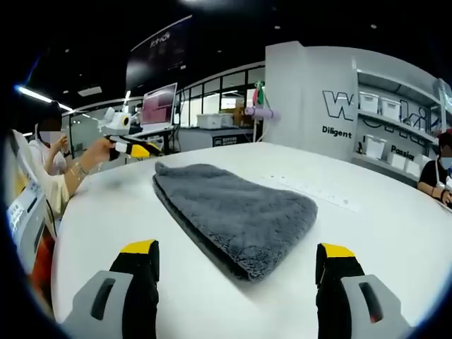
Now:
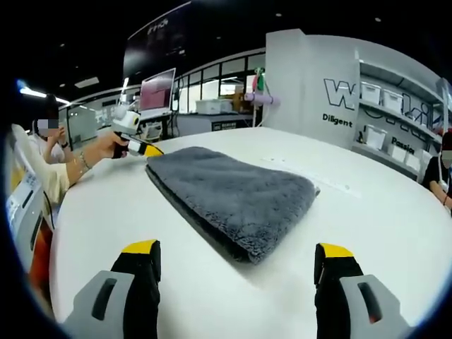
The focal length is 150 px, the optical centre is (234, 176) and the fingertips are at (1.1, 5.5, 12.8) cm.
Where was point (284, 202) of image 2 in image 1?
[286, 224]
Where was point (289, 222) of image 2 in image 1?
[289, 245]
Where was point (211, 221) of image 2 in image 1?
[214, 241]
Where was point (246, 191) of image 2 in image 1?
[249, 211]
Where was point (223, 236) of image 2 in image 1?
[225, 256]
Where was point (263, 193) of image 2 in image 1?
[266, 213]
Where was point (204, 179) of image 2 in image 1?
[209, 198]
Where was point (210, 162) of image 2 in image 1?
[215, 181]
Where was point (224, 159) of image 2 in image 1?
[230, 177]
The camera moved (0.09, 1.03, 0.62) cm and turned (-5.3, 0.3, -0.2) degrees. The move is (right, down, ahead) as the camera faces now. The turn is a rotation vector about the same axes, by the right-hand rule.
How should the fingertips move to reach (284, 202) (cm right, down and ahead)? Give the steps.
In image 1: (286, 224)
Lens distortion: small
With the camera's turn undone = (286, 224) rotated by (5.3, -0.3, 0.2) degrees = (284, 209)
Parallax in y = 209 - 202 = 7 px, too small to triangulate
Depth ~ 19.0 cm
Right of the camera ~ 6.6 cm
Down from the camera ~ 3.4 cm
From the fingertips = (right, down, depth) - fingertips = (6.6, 3.4, 19.0) - (1.1, 5.5, 12.8) = (5.5, -2.1, 6.2) cm
Would the fingertips close on that exact spot? no
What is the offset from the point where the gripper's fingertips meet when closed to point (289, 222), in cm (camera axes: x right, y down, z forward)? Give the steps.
In image 1: (289, 245)
Lens distortion: too large to triangulate
Depth ~ 16.6 cm
Right of the camera ~ 6.5 cm
Down from the camera ~ 5.6 cm
From the fingertips = (right, down, depth) - fingertips = (6.5, 5.6, 16.6) - (1.1, 5.5, 12.8) = (5.4, 0.1, 3.8) cm
Would the fingertips close on that exact spot? no
